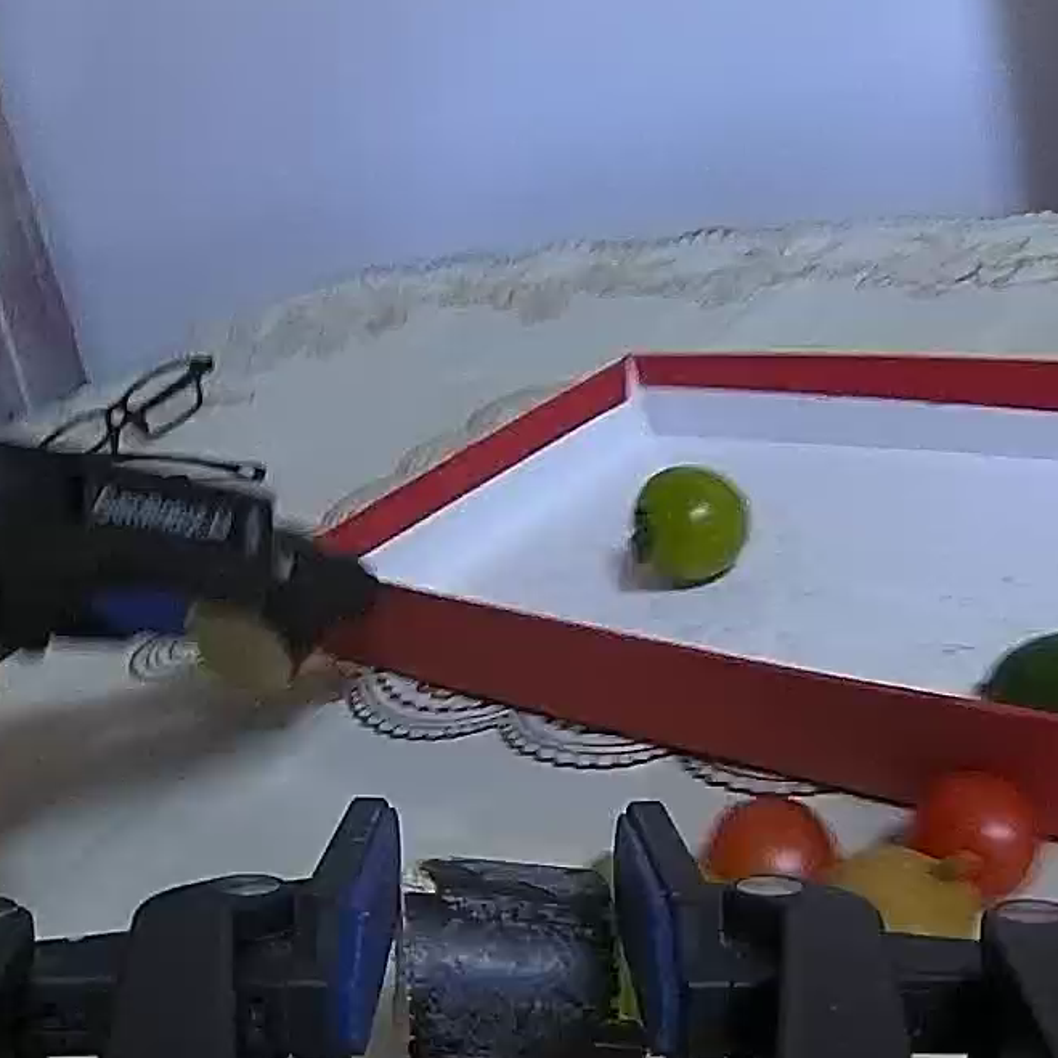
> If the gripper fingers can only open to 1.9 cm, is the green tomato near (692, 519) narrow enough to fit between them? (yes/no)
no
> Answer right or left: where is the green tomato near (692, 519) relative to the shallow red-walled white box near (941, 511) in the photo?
left
